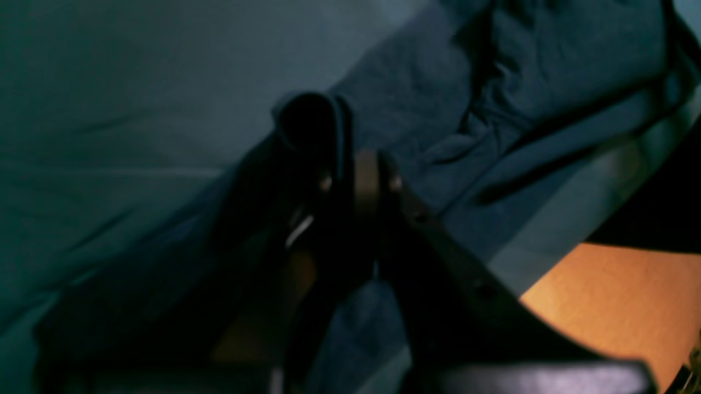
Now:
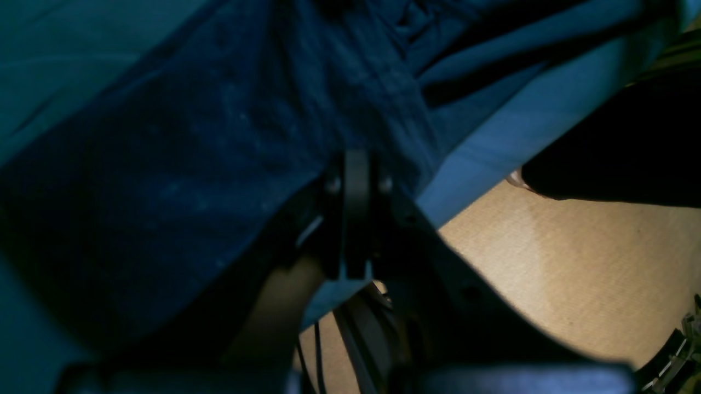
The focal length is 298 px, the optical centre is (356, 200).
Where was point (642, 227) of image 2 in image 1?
[648, 266]
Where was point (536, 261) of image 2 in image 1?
[548, 305]
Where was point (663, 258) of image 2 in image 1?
[672, 297]
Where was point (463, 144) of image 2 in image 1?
[516, 236]
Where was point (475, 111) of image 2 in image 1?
[527, 206]
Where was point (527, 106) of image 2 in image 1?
[572, 197]
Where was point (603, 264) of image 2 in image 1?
[614, 305]
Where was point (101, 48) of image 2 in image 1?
[184, 165]
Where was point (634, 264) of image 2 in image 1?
[644, 304]
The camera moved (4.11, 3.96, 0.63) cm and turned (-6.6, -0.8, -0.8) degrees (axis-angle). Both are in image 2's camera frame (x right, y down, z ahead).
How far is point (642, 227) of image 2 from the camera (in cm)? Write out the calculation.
Same point in image 1: (648, 266)
Lens distortion: small
Without the rotation = (648, 266) rotated by (6.6, 0.8, 0.8) degrees = (650, 235)
Parallax in x = 650 - 642 = 8 px, too small to triangulate
Depth by eye: about 121.9 cm
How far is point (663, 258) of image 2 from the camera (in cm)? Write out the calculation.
Same point in image 1: (672, 297)
Lens distortion: too large to triangulate
Depth by eye: about 125.5 cm
